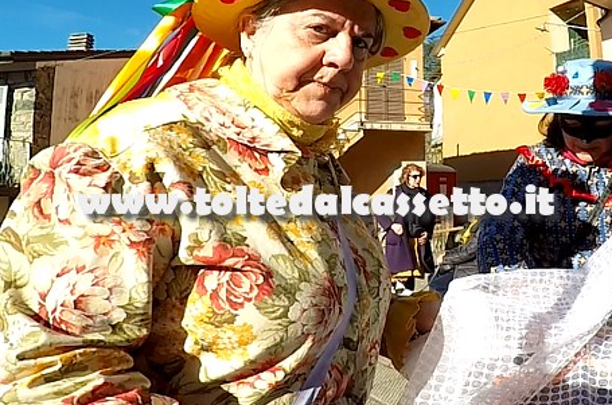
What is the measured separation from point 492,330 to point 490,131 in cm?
2077

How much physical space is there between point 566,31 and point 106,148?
21.2 meters

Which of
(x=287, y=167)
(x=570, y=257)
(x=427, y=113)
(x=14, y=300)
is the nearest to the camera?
(x=14, y=300)

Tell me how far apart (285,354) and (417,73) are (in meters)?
16.5

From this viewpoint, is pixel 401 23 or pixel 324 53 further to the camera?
pixel 401 23

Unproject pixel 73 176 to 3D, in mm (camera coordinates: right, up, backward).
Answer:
(-347, 38, -944)

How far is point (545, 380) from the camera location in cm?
148

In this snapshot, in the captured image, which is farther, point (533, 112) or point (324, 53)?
point (533, 112)

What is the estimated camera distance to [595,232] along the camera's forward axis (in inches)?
94.3

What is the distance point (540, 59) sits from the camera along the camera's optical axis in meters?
20.8

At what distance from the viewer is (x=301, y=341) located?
1060 mm

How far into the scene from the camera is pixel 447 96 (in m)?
21.9

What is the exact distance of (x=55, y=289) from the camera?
882mm

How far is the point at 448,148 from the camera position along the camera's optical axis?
22119 mm

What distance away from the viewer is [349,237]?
51.3 inches

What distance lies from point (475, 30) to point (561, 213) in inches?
800

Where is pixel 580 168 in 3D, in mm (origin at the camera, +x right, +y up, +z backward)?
(1020, 128, -2448)

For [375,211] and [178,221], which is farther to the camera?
[375,211]

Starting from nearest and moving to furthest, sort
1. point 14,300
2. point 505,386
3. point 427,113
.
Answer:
1. point 14,300
2. point 505,386
3. point 427,113

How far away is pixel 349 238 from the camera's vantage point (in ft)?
4.25

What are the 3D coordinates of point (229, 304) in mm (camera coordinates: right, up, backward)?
(-120, -158, -1010)

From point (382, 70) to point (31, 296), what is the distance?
582 inches

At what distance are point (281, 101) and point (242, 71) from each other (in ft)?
0.36
